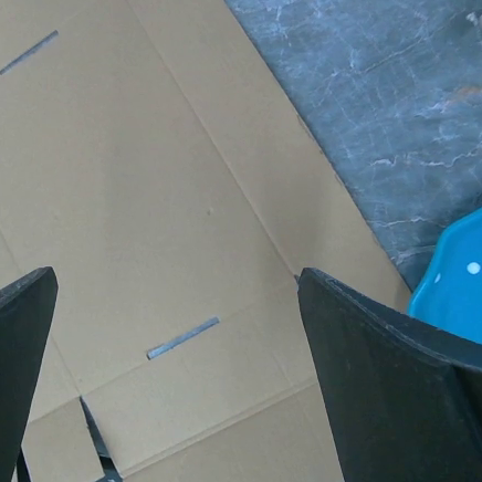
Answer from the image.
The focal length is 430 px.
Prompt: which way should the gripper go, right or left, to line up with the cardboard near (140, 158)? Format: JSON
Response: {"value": "left"}

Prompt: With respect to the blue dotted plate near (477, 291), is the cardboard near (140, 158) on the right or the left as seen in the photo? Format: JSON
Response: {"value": "left"}

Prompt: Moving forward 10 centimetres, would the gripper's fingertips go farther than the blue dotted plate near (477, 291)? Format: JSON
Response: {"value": true}

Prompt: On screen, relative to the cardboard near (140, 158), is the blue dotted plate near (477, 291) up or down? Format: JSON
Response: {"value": "down"}

